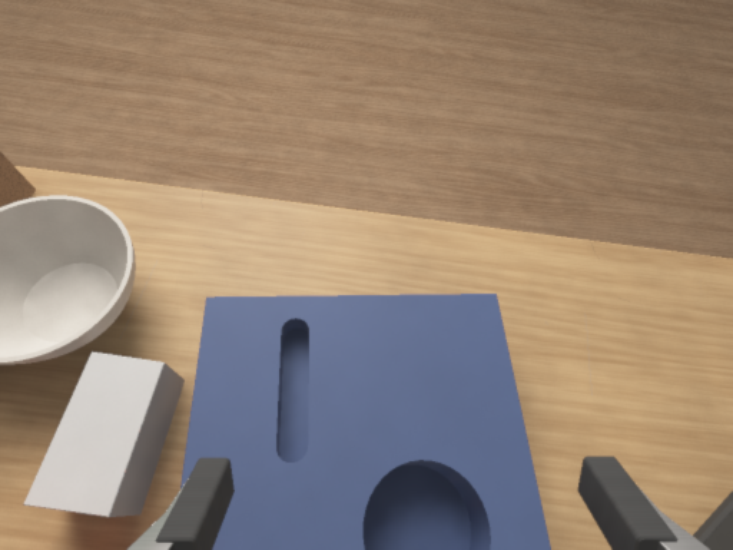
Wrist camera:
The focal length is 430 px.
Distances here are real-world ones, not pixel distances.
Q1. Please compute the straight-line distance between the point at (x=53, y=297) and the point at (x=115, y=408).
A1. 9.5 cm

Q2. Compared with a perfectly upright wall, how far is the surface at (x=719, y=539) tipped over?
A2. 89 degrees

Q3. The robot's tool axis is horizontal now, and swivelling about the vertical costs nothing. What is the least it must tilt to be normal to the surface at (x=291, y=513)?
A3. 90 degrees

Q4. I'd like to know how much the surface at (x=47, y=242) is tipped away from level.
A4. 55 degrees

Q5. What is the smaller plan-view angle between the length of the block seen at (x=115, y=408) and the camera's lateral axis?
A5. 83 degrees

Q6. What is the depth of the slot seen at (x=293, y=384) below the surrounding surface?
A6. 1.4 cm

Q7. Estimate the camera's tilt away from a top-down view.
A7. 28 degrees

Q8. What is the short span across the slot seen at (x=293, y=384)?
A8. 1.4 cm

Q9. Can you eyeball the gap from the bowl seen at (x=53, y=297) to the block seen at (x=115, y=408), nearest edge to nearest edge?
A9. 0.8 cm

